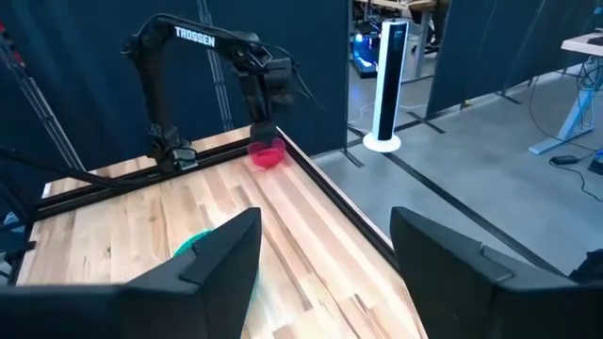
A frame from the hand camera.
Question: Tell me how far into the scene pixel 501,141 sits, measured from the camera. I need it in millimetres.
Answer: 2298mm

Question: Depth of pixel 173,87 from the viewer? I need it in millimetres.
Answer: 1573mm

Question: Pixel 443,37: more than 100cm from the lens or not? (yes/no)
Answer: yes

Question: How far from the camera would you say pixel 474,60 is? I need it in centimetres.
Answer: 244.3cm

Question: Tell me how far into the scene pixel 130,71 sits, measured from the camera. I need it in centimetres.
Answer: 140.7cm

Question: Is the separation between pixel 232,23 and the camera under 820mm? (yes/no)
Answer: no

